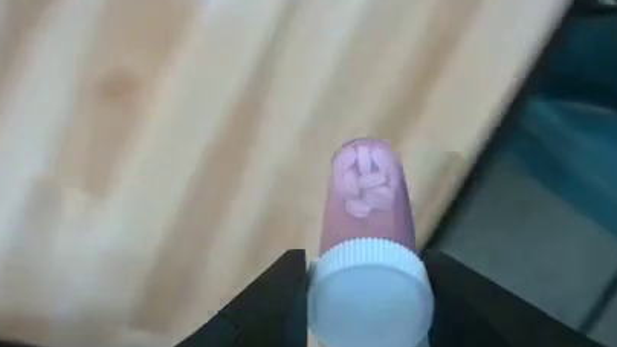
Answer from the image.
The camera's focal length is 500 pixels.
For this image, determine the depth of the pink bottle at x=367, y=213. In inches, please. 4.2in.
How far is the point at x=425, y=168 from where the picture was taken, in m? 0.377m.
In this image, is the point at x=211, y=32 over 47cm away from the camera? No.
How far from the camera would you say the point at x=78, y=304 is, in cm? 32.4cm.
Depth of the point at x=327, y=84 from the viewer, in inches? 12.8in.
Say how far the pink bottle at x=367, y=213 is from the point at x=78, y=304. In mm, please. 282mm.
